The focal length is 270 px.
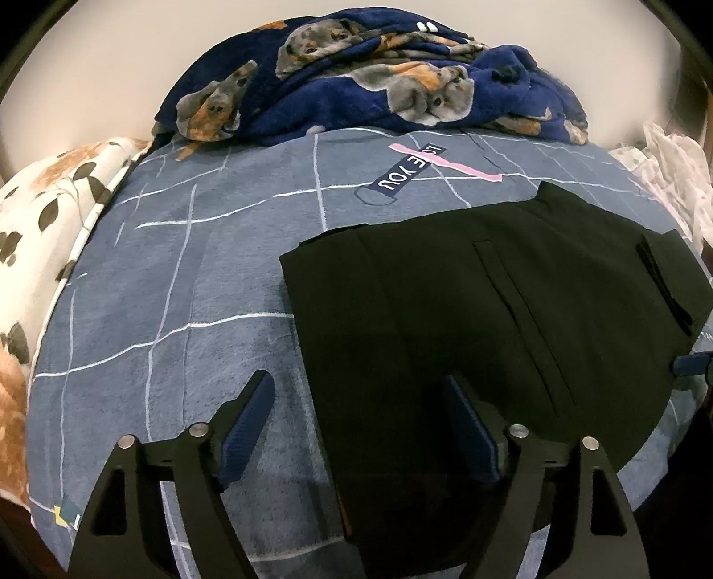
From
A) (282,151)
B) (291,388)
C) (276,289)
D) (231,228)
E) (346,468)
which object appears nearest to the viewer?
(346,468)

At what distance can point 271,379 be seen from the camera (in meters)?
0.11

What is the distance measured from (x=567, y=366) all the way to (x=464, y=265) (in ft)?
0.28

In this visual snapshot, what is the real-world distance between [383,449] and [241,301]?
0.12 m

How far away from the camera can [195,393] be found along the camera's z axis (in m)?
0.12

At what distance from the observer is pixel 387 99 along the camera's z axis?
277 mm

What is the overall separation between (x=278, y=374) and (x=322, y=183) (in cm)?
18.0

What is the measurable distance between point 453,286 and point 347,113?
0.27m

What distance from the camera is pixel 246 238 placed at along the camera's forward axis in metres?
0.19

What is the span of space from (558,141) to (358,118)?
42.6cm

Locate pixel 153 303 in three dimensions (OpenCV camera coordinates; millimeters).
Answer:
(-146, 2, 158)

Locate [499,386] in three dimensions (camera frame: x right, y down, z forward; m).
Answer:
(0.066, 0.039, 0.109)

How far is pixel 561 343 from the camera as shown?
0.12 m

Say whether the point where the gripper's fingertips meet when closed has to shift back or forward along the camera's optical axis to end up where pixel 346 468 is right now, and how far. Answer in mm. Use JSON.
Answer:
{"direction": "back", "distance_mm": 37}

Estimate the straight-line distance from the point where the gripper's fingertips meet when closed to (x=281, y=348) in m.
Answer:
0.04

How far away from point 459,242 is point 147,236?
264 mm

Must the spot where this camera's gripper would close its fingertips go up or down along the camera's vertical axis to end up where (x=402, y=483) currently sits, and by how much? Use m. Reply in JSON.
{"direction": "down", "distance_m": 0.036}

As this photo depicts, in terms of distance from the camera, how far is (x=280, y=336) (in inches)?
5.68

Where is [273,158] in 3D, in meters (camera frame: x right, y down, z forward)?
(-0.090, -0.154, 0.257)

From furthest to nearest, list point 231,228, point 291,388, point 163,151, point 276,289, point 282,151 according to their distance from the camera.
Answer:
point 163,151 > point 282,151 > point 231,228 > point 276,289 > point 291,388

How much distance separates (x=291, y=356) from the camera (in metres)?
0.14

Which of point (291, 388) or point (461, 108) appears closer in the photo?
point (291, 388)

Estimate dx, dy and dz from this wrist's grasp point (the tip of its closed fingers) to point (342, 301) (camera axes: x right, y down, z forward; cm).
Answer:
(-0.7, -3.5, 0.2)

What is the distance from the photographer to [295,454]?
0.11 m

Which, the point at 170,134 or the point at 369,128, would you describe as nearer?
the point at 369,128

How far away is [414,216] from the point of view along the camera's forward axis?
211 millimetres

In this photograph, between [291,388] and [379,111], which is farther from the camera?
[379,111]
